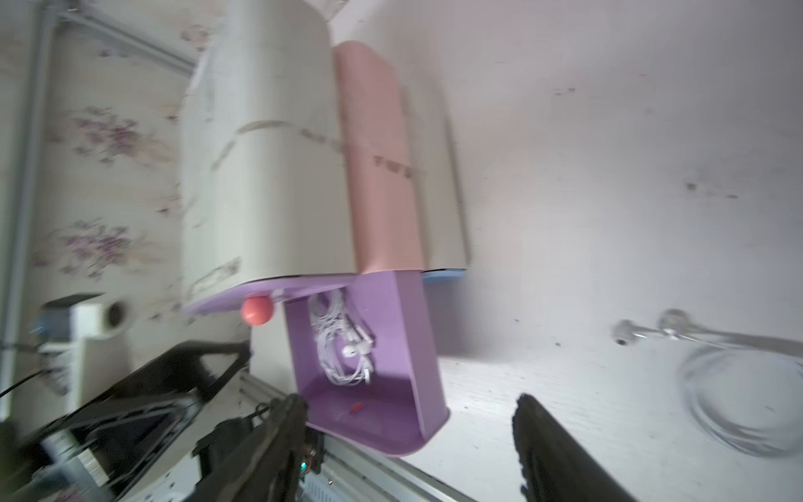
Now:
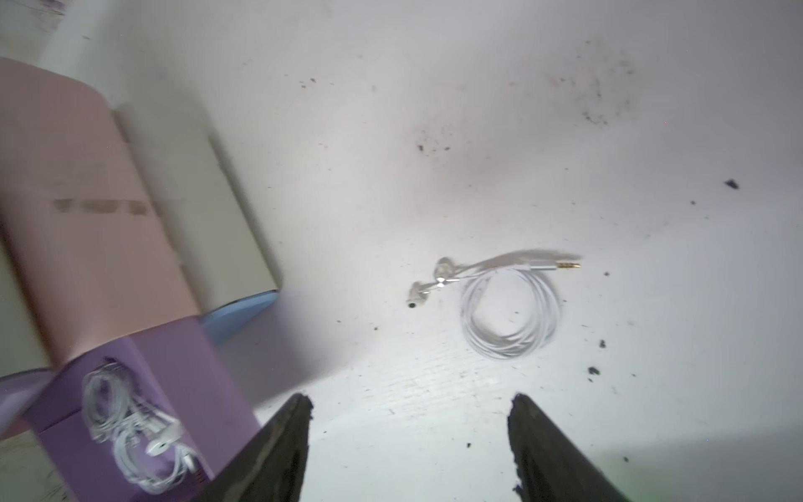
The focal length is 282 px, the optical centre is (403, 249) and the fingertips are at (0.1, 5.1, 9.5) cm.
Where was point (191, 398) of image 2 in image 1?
[411, 334]
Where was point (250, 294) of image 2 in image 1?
[452, 267]
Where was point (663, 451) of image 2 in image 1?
out of view
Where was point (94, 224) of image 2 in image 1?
[388, 179]
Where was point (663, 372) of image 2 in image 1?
out of view
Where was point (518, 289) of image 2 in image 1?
[785, 384]
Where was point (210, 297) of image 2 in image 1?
[430, 259]
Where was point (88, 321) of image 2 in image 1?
[376, 250]
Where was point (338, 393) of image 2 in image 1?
[492, 382]
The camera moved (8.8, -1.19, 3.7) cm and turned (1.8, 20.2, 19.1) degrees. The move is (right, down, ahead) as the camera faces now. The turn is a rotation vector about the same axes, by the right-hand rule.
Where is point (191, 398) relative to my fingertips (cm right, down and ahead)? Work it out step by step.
Match in image 1: (411, 334)
Lens distortion: small
With the camera's turn undone = (411, 334) rotated by (-1.8, -20.2, -19.1) degrees = (341, 356)
Parallax in x = 341 - 191 = 150 px
Pixels from centre = 341 - 403 = -62 px
Depth = (focal length * move right - pixels from centre * move ahead) / parallax = (282 * 8.8 - (-62) * 3.7) / 150 = (2481.6 - (-229.4)) / 150 = 2711 / 150 = 18.1 cm
Right of the camera: about -13.7 cm
Down from the camera: about 8.9 cm
From the fingertips = (right, down, depth) - fingertips = (-13.7, 8.9, 18.1) - (0.1, 5.1, 9.5) = (-13.8, 3.8, 8.6) cm
Between the fingers? no
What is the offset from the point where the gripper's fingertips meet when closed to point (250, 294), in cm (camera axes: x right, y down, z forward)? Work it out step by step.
Match in image 1: (452, 267)
Lens distortion: small
With the camera's turn undone = (452, 267) rotated by (-1.8, -20.2, -19.1) degrees = (358, 275)
Parallax in x = 358 - 250 = 108 px
Pixels from centre = 358 - 403 = -45 px
Depth = (focal length * move right - pixels from centre * move ahead) / parallax = (282 * 8.8 - (-45) * 3.7) / 108 = (2481.6 - (-166.5)) / 108 = 2648.1 / 108 = 24.5 cm
Right of the camera: about -13.4 cm
Down from the camera: about 3.7 cm
From the fingertips = (right, down, depth) - fingertips = (-13.4, 3.7, 24.5) - (0.1, 5.1, 9.5) = (-13.5, -1.4, 15.0) cm
Between the fingers? no
